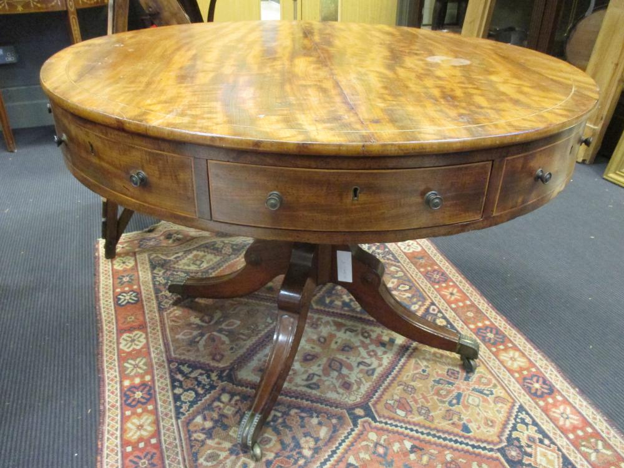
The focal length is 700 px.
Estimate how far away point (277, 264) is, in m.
1.692
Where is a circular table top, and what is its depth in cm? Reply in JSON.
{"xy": [317, 88], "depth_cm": 121.4}
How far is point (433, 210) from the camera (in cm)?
109.4
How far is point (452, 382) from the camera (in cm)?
162.6
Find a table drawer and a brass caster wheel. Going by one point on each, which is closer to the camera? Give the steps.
Table drawer: at (345, 196), depth: about 106.4 cm
Brass caster wheel: at (468, 352), depth: about 164.0 cm
Comparison: 106.4 < 164.0
Closer to the camera: table drawer
